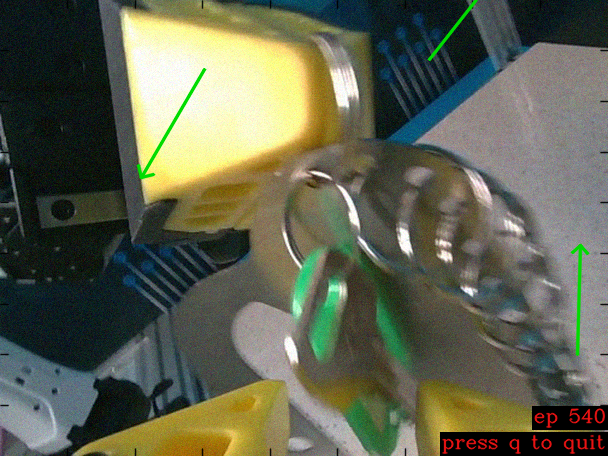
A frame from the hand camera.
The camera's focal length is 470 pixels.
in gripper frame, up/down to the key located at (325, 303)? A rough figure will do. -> 0.03 m up
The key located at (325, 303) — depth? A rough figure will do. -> around 0.08 m
